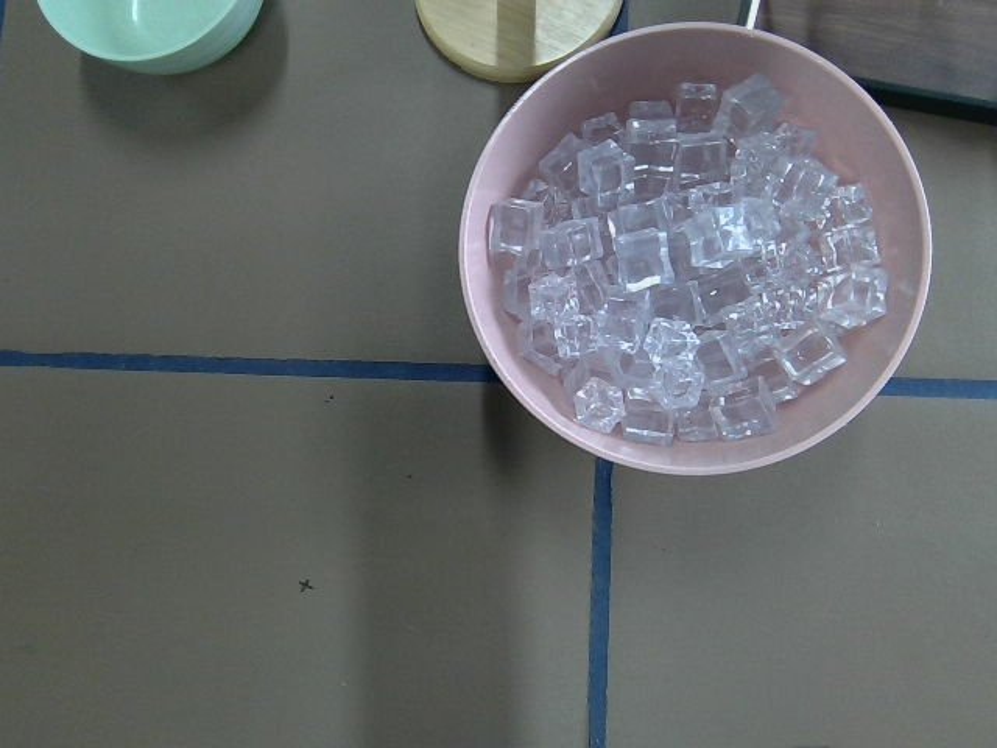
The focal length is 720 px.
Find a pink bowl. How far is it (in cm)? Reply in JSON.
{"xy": [642, 63], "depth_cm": 34.2}
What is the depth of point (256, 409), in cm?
42.7
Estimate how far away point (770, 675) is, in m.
0.386
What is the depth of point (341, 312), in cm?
42.8
